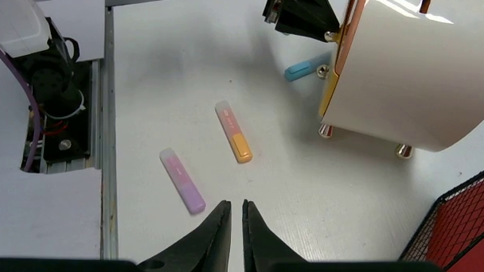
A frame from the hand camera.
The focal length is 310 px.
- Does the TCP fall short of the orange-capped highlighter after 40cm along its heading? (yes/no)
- no
